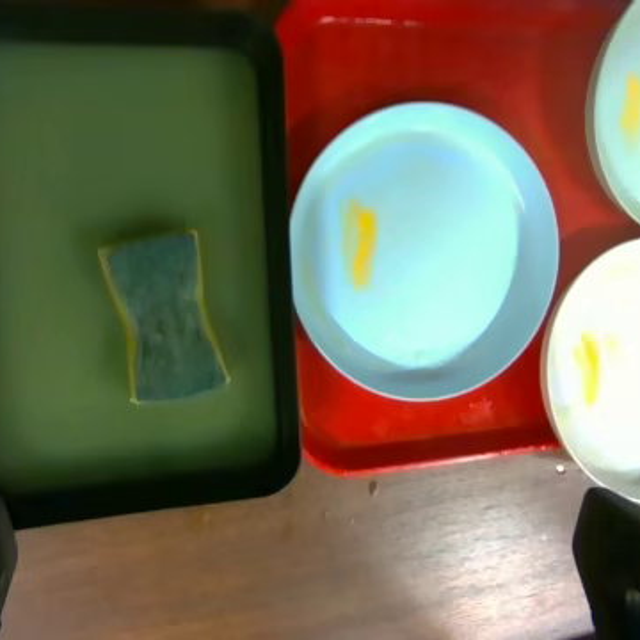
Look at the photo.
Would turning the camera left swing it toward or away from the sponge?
toward

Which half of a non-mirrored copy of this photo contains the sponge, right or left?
left

